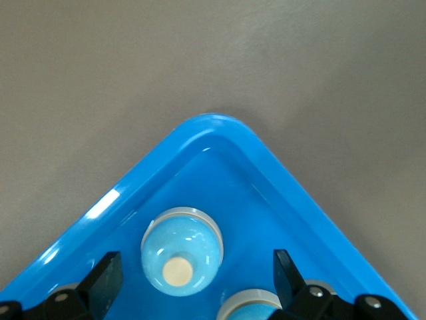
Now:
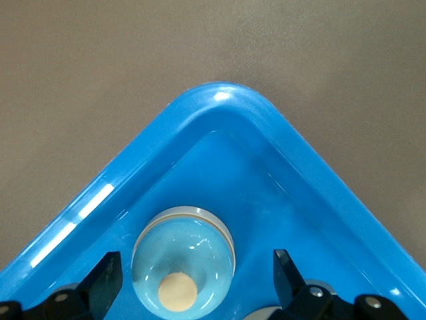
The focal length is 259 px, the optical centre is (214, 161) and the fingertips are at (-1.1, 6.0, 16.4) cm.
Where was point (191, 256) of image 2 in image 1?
[188, 245]
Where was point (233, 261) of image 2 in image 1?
[221, 250]
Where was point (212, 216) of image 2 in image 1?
[204, 215]
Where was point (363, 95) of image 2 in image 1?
[326, 122]
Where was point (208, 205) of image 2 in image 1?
[202, 206]
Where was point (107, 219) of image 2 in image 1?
[119, 218]
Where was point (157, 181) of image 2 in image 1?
[161, 187]
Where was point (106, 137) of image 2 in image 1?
[122, 150]
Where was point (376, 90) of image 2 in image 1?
[337, 118]
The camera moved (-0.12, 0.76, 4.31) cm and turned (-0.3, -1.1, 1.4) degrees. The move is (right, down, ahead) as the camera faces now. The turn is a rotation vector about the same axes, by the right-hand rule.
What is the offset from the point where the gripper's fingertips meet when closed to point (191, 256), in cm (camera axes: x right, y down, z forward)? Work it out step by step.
Same point in image 1: (188, 245)
Lens distortion: small
With the camera's turn undone = (188, 245) rotated by (0.3, 1.1, -1.4) degrees = (195, 244)
Disparity in y = 244 - 256 = -12 px
Pixels from centre = 244 - 161 = 83 px
Depth = (focal length × move down - pixels from centre × move ahead) / disparity = (259 × 0.76 - 83 × 4.31) / (-12) = (196.84 - 357.73) / (-12) = -160.89 / (-12) = 13.4 cm
Right of the camera = (x - centre x) × depth / focal length = (191 - 214) × 13.4 / 259 = -1.2 cm
Down from the camera = (y - centre y) × depth / focal length = (256 - 161) × 13.4 / 259 = 4.9 cm
Offset = (right, down, depth) - fingertips = (-1.2, 4.9, 13.4) - (-1.1, 6.0, 16.4) = (-0.1, -1.1, -3.0) cm
Between the fingers? maybe
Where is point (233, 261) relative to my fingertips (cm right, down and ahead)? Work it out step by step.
Same point in image 1: (221, 250)
Lens distortion: small, but the point shifts too little to triangulate reliably
Depth ≈ 15.8 cm
Right of the camera = (x - centre x) × depth / focal length = (233 - 214) × 15.8 / 259 = 1.2 cm
Down from the camera = (y - centre y) × depth / focal length = (261 - 161) × 15.8 / 259 = 6.1 cm
Offset = (right, down, depth) - fingertips = (1.2, 6.1, 15.8) - (-1.1, 6.0, 16.4) = (2.3, 0.1, -0.6) cm
Between the fingers? maybe
